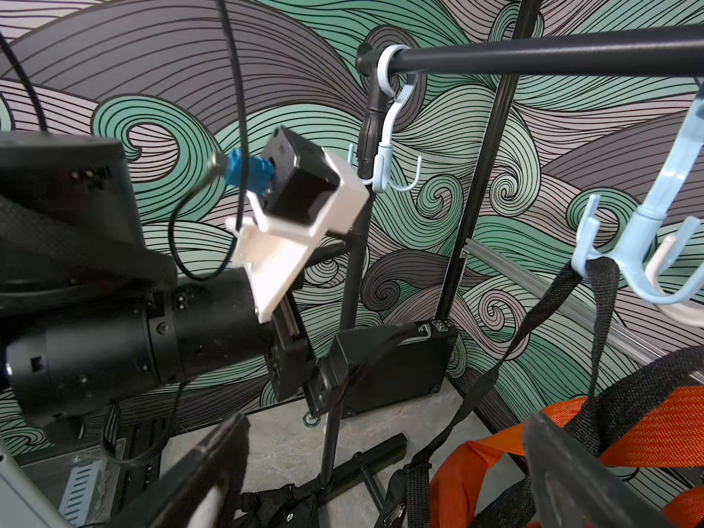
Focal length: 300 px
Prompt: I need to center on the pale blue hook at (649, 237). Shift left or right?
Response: right

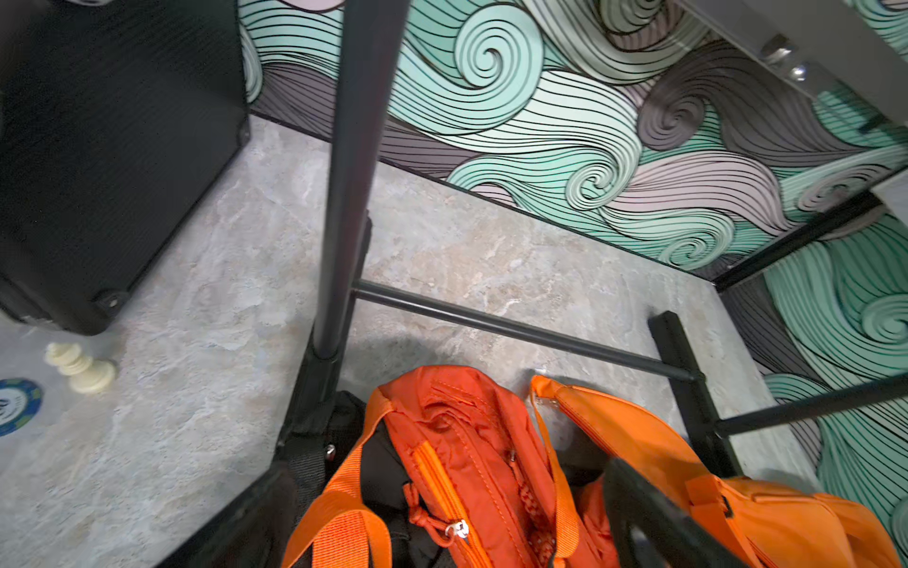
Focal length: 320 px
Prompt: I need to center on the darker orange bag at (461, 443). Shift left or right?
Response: right

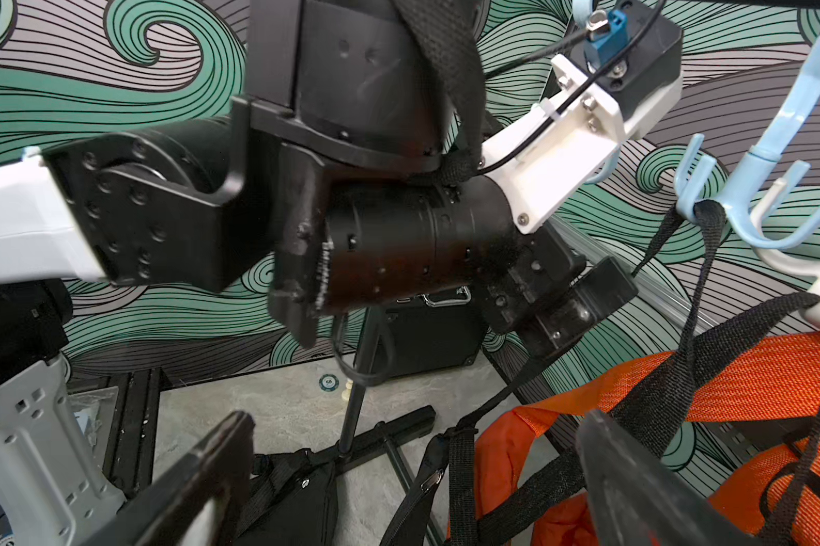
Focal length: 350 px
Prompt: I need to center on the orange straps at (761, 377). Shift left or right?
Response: right

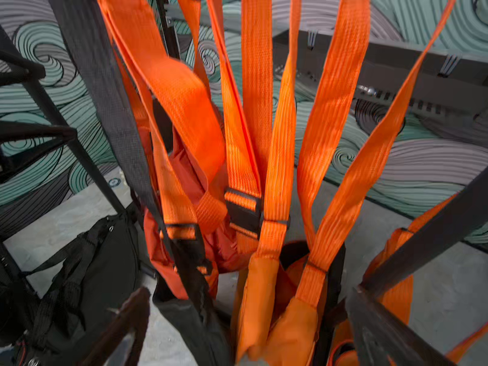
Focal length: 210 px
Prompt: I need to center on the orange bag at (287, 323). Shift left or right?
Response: right

